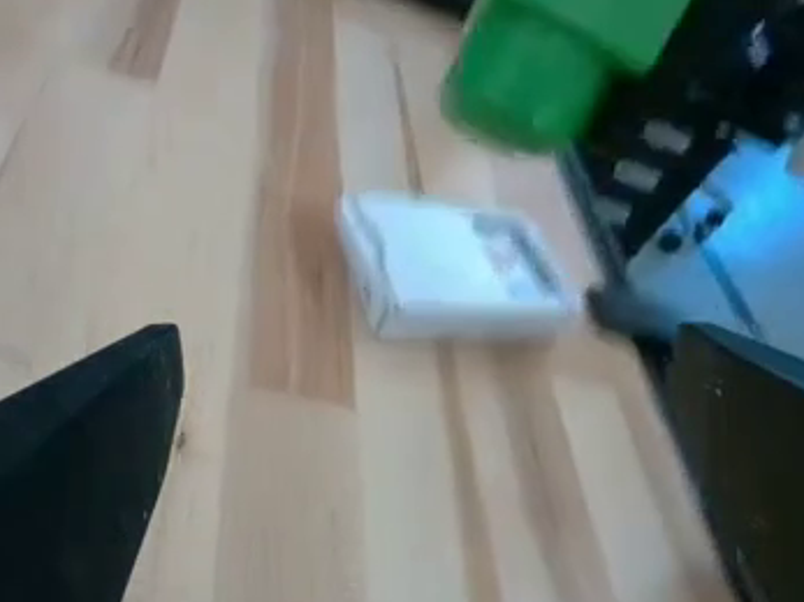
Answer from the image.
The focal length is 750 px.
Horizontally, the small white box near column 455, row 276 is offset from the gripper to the right.
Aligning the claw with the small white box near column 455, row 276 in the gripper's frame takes 2.2 centimeters to the right and 6.2 centimeters down.
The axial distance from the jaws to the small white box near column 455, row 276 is 17.2 centimeters.
